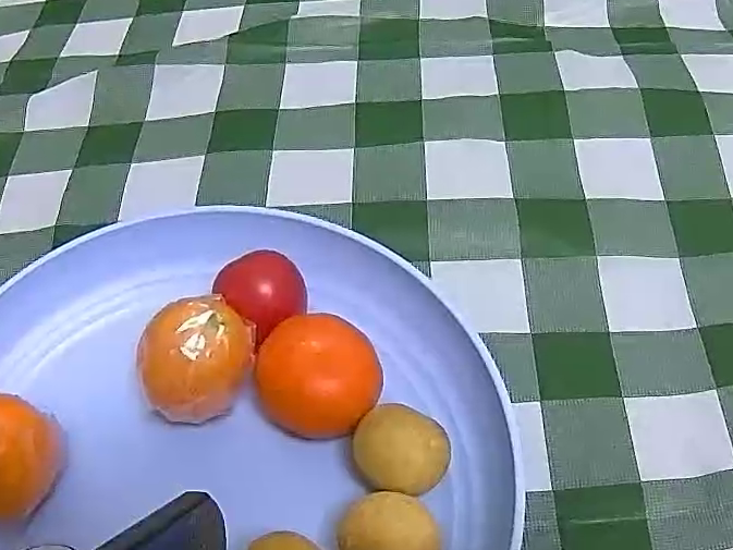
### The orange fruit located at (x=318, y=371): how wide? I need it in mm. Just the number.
37

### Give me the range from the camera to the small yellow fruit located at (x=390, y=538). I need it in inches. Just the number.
8.2

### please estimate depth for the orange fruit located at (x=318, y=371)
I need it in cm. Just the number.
23.1

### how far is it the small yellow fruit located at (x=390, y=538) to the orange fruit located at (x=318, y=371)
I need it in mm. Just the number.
53

